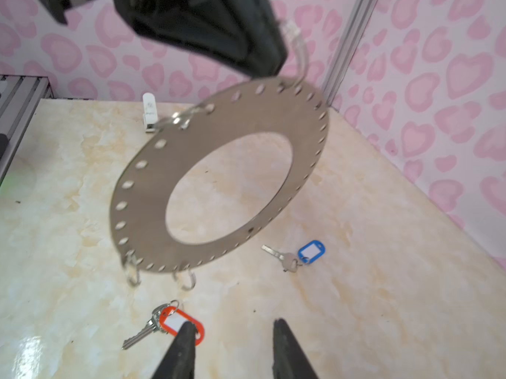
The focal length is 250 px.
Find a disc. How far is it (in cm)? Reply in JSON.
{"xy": [259, 106], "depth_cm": 10.4}
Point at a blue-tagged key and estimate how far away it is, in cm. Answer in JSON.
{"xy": [310, 251], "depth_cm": 34.3}
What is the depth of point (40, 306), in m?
0.244
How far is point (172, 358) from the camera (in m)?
0.073
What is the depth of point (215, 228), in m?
0.345
